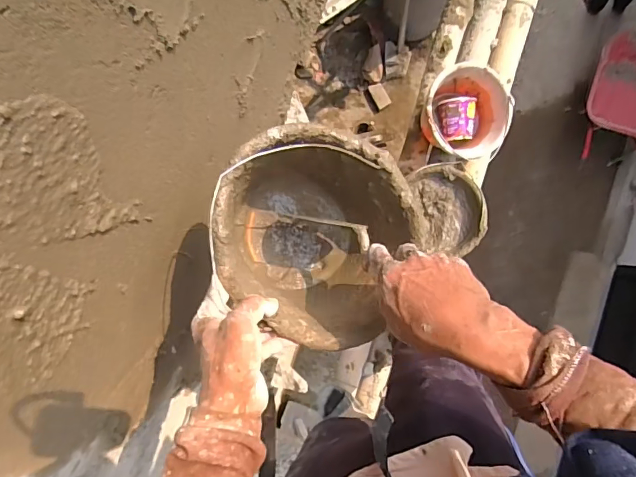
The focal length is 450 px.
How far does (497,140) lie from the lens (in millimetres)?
1234

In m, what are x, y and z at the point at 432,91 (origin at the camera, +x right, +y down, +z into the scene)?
(0.298, -0.381, 1.169)

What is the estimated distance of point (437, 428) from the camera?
1.766 ft

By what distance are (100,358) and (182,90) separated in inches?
12.28

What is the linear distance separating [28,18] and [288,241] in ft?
1.411

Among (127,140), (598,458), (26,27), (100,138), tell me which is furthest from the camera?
(127,140)

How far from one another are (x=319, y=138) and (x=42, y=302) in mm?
304

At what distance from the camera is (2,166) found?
0.293 m

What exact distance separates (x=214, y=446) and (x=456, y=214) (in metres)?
0.989

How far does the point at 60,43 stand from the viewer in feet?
1.011

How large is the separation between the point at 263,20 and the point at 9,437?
1.954 ft

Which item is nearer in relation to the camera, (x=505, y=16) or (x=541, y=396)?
(x=541, y=396)

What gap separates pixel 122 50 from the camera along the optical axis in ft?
1.217

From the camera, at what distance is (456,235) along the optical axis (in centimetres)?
121.7

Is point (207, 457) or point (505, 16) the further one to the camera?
point (505, 16)

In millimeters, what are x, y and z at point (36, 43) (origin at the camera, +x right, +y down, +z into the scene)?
(-180, -125, 288)

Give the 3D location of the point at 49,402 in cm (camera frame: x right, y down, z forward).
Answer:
(-25.8, 15.8, 43.4)

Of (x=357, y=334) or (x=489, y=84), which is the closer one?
(x=357, y=334)

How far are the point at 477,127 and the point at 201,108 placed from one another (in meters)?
0.943

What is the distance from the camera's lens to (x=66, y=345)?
0.428m

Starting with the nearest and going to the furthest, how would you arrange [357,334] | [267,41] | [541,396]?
1. [541,396]
2. [357,334]
3. [267,41]

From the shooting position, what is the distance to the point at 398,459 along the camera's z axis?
50.1cm

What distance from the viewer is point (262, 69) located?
721 mm
